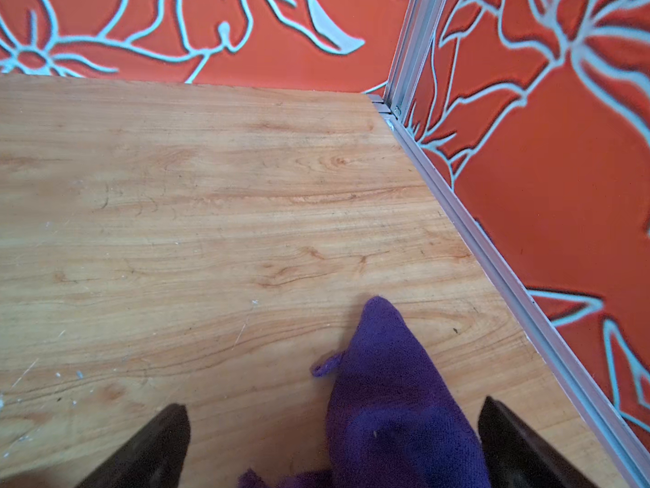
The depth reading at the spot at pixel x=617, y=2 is 0.213 m.
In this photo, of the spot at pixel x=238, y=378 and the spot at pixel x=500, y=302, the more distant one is the spot at pixel x=500, y=302.
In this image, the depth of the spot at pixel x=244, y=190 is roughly 0.279 m.
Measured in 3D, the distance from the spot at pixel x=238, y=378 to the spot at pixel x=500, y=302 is 0.206 m.
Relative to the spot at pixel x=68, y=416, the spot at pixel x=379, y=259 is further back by 0.099 m.
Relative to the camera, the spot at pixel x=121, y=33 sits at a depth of 0.370 m.
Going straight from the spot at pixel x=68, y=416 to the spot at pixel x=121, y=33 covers 0.391 m.
